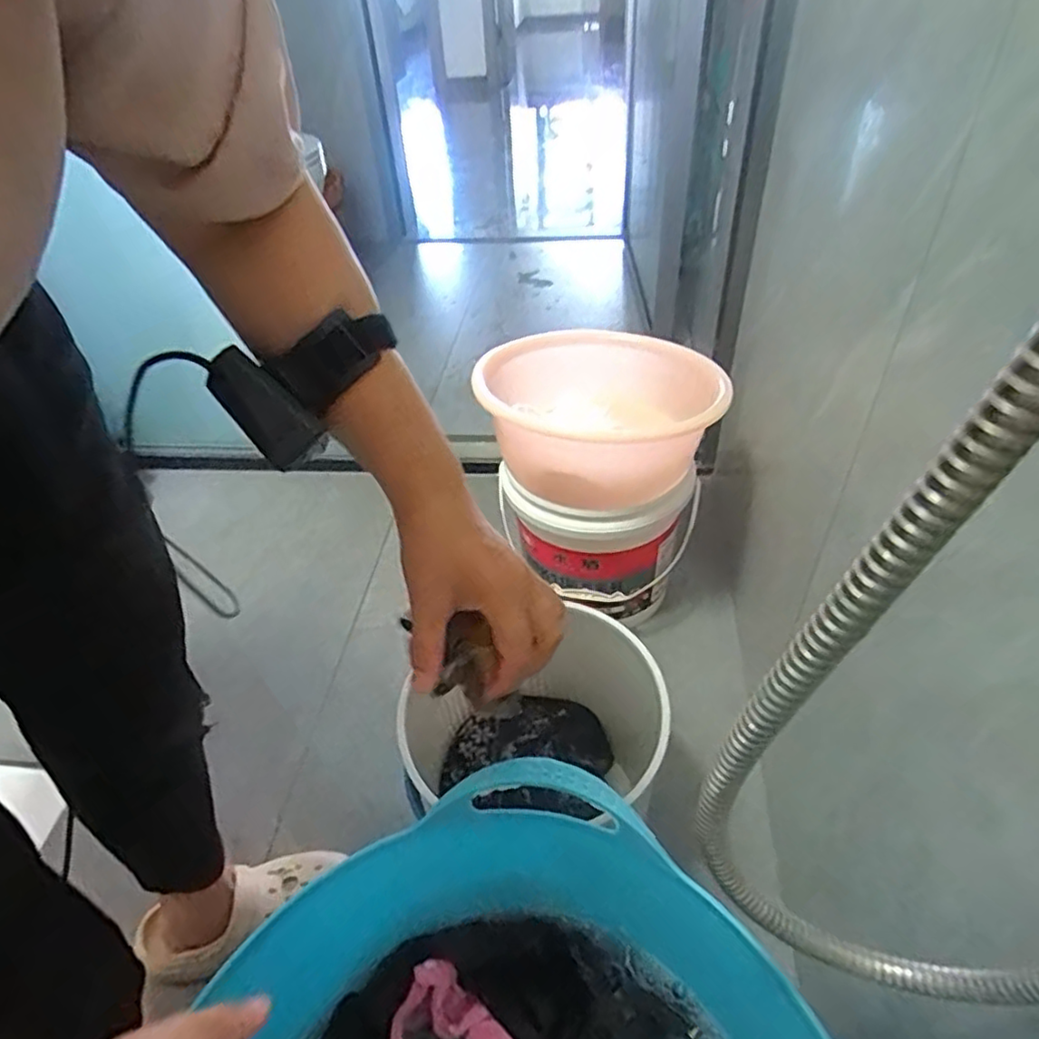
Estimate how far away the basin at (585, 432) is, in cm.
88.2
